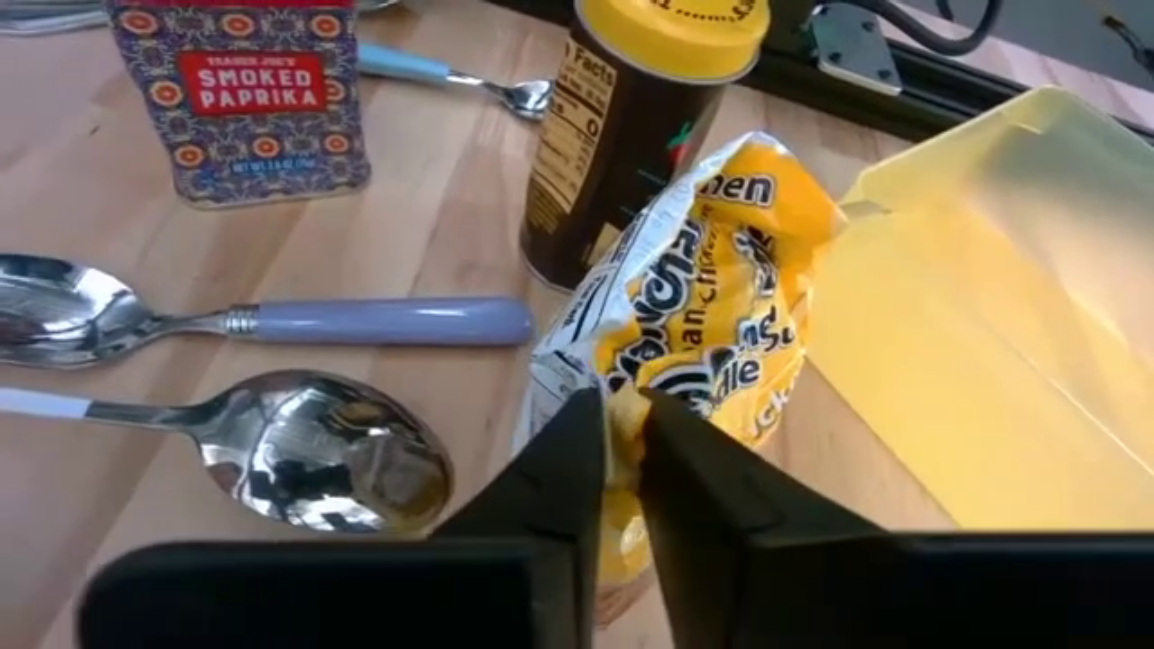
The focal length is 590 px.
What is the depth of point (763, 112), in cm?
31.9
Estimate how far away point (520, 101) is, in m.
0.267
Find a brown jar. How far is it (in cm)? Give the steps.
Location: (630, 125)
Endpoints: (547, 113), (695, 154)
Size in pixels = √((695 - 547)² + (154 - 113)²) = 154 px
Physical size ≈ 4.5 cm
Distance = focal length × physical size / size in pixels = 590 × 4.5 / 154 = 17.2 cm
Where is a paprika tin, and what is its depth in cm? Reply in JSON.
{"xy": [242, 94], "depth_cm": 17.5}
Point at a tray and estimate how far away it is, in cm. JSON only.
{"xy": [1010, 309], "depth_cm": 27.9}
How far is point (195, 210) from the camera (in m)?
0.199
